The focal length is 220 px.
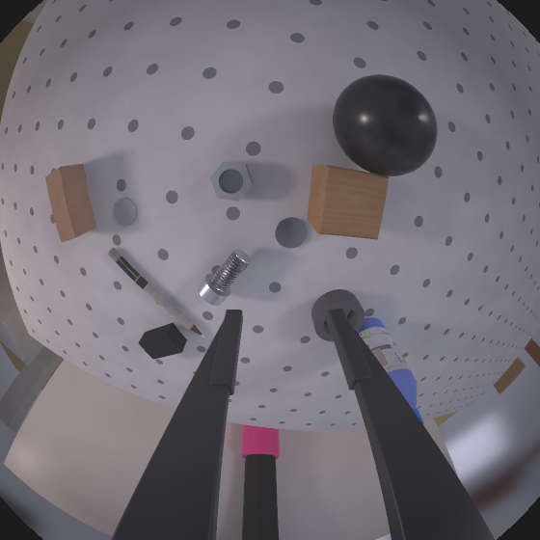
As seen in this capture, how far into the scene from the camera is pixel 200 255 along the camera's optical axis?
17.5 centimetres

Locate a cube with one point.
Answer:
(346, 202)

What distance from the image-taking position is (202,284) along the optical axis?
165 mm

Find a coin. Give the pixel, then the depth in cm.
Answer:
[290,232], 16.6 cm

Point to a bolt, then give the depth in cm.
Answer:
(223, 278), 16.2 cm

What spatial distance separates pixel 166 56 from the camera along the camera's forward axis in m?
0.098

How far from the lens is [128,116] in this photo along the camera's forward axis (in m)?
0.119

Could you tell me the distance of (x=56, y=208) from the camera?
11.9 centimetres

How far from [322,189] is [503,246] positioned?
287 mm

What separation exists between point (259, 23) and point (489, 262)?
1.155 feet

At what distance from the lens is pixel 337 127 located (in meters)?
0.102

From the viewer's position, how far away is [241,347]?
0.222 metres

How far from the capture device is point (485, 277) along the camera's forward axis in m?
0.190

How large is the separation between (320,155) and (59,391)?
0.700m

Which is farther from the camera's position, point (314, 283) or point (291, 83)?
point (314, 283)

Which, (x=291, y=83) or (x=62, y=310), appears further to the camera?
(x=62, y=310)

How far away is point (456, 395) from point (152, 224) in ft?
2.304

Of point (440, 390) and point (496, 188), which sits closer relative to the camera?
point (496, 188)

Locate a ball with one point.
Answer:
[385,125]

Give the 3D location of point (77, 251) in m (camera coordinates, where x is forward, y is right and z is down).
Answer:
(0.169, -0.204, -0.020)

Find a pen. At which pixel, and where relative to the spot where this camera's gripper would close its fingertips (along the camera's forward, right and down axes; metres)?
(152,291), offset (0.076, -0.116, -0.002)

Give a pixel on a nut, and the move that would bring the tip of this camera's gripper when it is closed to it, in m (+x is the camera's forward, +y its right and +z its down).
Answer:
[219, 181], offset (0.033, -0.042, -0.083)

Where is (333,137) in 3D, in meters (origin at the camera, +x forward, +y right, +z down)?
(0.135, 0.046, -0.096)
